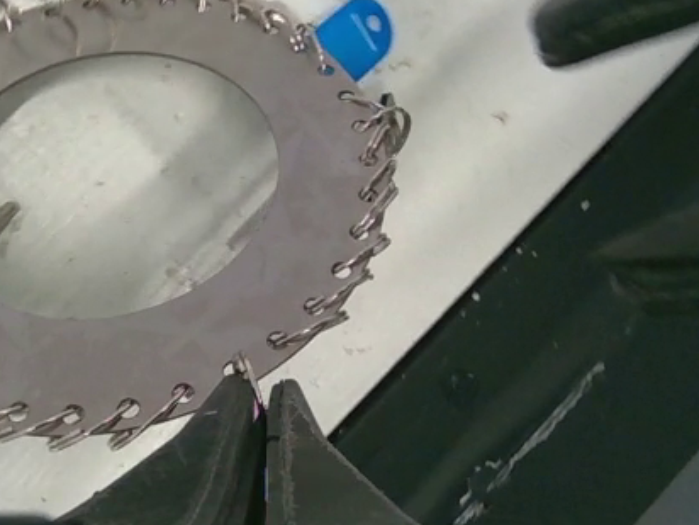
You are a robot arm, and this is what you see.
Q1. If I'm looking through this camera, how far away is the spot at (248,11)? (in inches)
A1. ~8.4 inches

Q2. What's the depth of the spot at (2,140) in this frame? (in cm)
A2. ~21.5 centimetres

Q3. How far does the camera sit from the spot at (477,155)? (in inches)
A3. ~10.9 inches

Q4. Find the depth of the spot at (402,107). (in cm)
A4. ~26.0 centimetres

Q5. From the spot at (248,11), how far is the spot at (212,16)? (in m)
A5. ~0.010 metres

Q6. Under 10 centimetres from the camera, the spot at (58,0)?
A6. no

